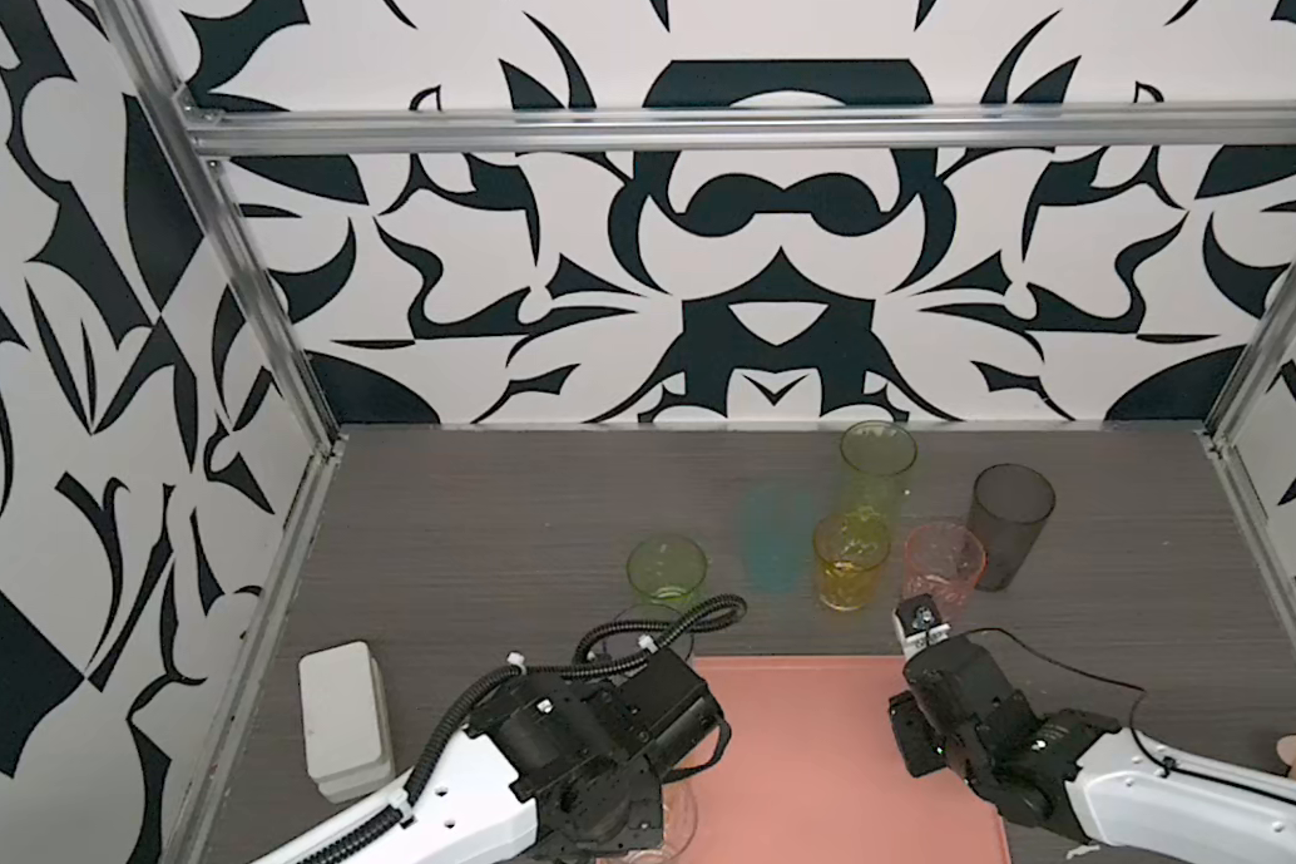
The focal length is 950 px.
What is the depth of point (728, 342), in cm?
118.2
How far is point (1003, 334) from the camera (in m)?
1.187
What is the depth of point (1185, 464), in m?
1.247
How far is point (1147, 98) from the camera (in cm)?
95.8
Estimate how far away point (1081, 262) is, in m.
1.112
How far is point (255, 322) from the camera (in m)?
1.108
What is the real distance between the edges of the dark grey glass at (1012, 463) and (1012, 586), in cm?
15.0
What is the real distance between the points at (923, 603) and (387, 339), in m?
0.759
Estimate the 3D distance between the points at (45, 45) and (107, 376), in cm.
27.7
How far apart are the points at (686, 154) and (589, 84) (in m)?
0.121
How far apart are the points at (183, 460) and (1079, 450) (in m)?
1.082
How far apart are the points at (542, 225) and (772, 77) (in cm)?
30.0
